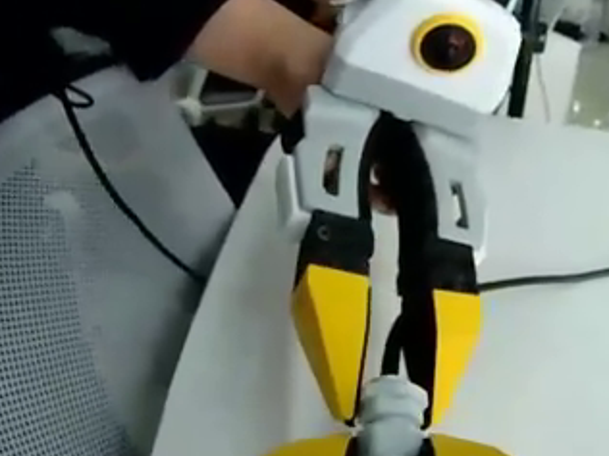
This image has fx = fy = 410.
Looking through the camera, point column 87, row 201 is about 240 mm away.
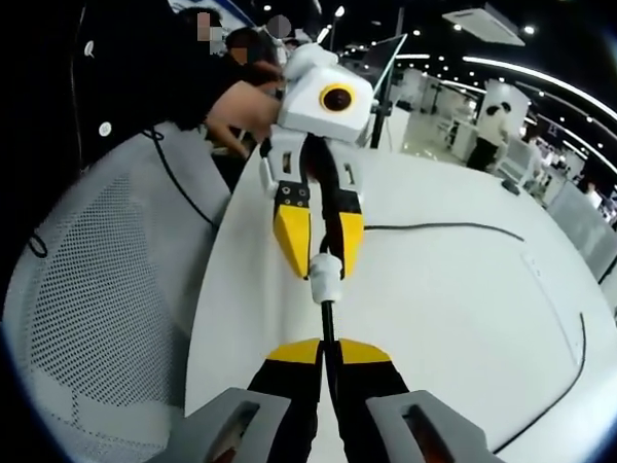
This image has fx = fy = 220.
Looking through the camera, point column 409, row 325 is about 202 mm away.
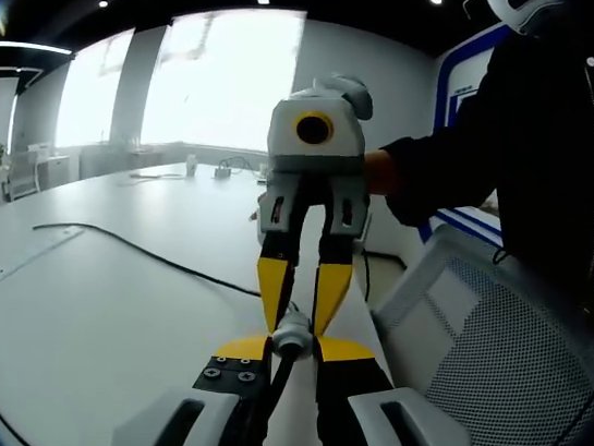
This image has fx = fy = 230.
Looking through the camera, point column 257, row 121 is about 2276 mm away.
